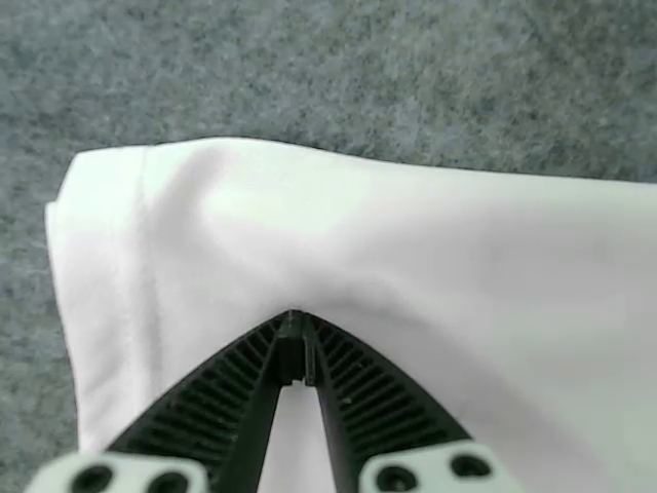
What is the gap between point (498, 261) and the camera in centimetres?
11.2

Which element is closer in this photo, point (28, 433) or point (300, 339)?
point (300, 339)

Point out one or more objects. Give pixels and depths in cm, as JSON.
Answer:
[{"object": "white shirt", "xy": [389, 258], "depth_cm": 11.2}]

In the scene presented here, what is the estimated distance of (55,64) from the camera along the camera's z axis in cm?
11.2

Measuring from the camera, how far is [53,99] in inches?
4.47

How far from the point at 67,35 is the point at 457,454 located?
0.400 ft

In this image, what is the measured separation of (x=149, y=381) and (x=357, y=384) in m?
0.06

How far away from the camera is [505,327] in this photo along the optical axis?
0.371 feet

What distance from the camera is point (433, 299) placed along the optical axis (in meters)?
0.11

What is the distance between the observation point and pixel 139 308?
0.12 meters

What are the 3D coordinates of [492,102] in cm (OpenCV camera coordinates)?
(4.2, -3.3, 11.2)

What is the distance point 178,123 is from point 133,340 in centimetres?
5.5

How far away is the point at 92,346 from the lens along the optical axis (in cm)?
12.0

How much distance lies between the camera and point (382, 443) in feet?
0.27

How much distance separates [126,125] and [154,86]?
12 mm

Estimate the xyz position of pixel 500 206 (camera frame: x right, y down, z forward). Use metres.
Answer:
(0.043, -0.008, 0.110)
